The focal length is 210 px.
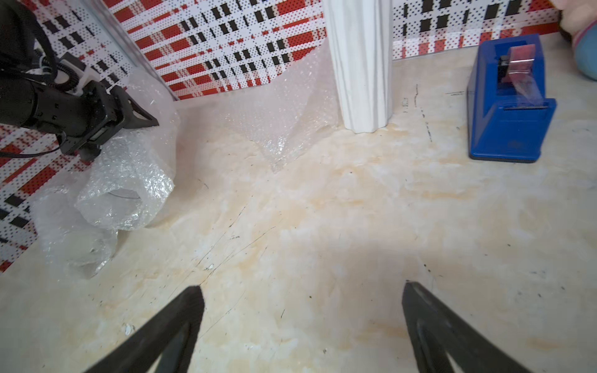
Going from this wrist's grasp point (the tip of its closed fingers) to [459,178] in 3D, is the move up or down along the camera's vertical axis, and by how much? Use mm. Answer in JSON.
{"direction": "up", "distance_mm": 56}

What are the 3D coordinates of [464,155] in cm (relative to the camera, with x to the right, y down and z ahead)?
(21.5, -3.4, 27.3)

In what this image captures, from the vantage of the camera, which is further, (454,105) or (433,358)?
(454,105)

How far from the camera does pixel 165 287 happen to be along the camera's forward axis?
29.0 cm

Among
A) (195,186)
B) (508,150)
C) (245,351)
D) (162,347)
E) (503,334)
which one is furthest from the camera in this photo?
(195,186)

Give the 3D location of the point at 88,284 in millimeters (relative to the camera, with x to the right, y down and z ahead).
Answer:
(-345, 154, 339)

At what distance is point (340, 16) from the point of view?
0.787 ft

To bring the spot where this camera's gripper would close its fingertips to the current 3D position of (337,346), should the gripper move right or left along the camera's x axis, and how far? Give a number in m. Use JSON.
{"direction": "right", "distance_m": 0.034}

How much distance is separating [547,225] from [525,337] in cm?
10.6

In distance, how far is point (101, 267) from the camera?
353mm

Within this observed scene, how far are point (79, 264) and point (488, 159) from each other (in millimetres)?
612

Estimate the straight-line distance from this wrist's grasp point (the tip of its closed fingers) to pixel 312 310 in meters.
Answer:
0.141

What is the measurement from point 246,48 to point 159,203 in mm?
459

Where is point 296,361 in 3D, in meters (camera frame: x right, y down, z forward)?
(-0.003, 0.154, 0.194)

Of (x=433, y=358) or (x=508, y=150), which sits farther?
(x=508, y=150)

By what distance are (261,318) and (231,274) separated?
0.069 meters

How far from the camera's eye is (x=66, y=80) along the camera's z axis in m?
0.303

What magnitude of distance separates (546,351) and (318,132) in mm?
354

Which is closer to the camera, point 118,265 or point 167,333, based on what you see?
point 167,333

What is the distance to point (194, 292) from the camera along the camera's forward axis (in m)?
0.099

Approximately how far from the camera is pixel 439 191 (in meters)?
0.255

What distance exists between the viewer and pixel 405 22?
445mm

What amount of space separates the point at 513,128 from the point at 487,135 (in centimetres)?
2.1

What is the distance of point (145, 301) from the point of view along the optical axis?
28.6 cm

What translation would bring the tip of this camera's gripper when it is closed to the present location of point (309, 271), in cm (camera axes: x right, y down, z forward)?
(1.1, 4.4, 14.6)

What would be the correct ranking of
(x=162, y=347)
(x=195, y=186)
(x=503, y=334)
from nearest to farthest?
(x=162, y=347)
(x=503, y=334)
(x=195, y=186)

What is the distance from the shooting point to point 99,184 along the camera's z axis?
12.57 inches
